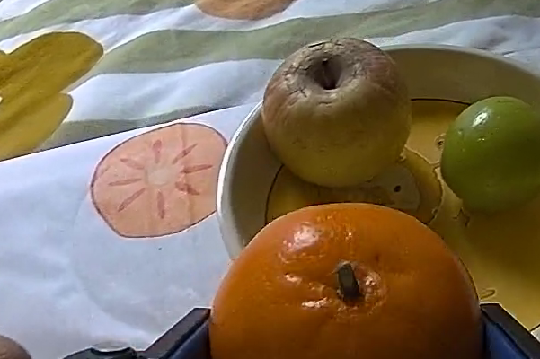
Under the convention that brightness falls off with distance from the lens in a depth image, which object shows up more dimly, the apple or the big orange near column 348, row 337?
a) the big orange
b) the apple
b) the apple
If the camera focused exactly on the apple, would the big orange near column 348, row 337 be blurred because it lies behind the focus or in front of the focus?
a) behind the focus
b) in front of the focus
b) in front of the focus
